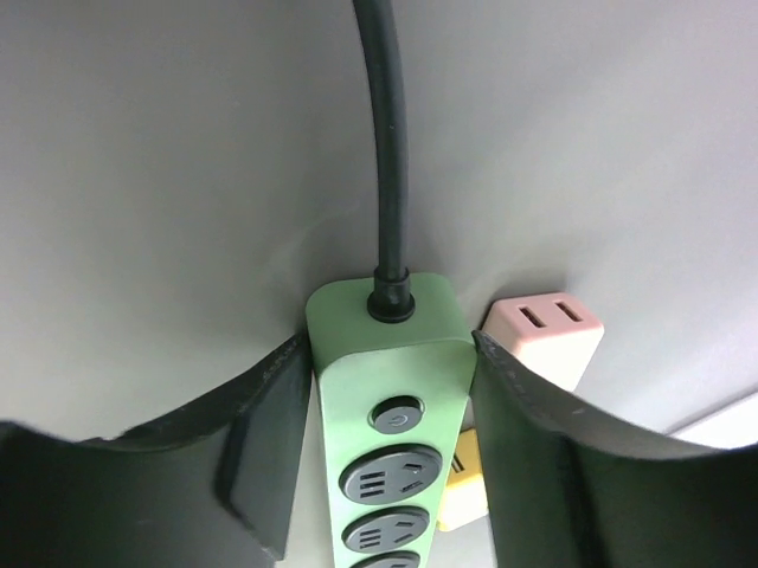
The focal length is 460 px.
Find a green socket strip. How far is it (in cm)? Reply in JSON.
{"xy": [370, 361], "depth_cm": 11.9}
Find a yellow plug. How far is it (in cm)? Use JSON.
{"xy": [464, 497], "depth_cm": 21.6}
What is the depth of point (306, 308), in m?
0.14
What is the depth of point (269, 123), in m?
0.10
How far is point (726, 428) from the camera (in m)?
0.40
